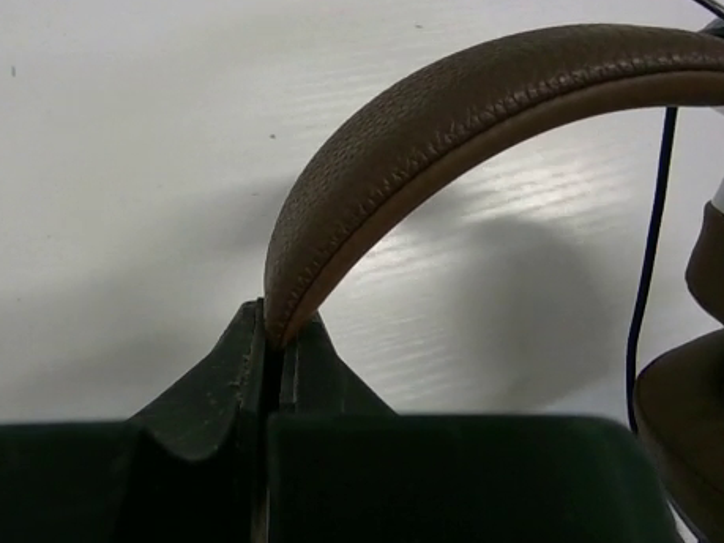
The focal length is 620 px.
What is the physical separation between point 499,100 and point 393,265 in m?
0.14

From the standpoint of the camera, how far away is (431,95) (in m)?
0.10

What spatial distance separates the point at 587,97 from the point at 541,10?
6.70 inches

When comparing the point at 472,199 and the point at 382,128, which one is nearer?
the point at 382,128

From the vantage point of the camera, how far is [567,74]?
9.8 cm

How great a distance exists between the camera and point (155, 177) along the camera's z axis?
218 mm

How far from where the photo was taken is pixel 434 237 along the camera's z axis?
0.775ft

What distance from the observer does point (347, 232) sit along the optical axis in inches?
4.06

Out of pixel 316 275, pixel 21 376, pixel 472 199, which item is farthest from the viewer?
pixel 472 199

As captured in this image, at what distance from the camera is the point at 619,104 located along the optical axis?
102 millimetres

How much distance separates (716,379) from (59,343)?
202mm

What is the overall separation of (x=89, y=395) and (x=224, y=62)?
0.427 ft

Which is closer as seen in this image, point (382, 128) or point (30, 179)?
point (382, 128)

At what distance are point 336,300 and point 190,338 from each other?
0.180 feet

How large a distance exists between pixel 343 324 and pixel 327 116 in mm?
78

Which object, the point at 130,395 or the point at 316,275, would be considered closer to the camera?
the point at 316,275

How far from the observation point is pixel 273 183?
0.23 metres

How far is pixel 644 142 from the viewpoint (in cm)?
25.3

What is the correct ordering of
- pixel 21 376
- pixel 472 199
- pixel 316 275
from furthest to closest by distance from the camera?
pixel 472 199, pixel 21 376, pixel 316 275

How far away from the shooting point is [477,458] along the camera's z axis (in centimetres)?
3.4

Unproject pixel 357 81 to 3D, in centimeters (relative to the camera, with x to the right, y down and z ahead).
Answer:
(-0.2, -7.2, 23.3)

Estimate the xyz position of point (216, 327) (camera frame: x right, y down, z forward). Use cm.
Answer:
(-5.3, 2.0, 22.1)

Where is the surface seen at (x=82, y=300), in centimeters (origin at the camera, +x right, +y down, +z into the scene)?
(-9.9, 1.0, 21.2)
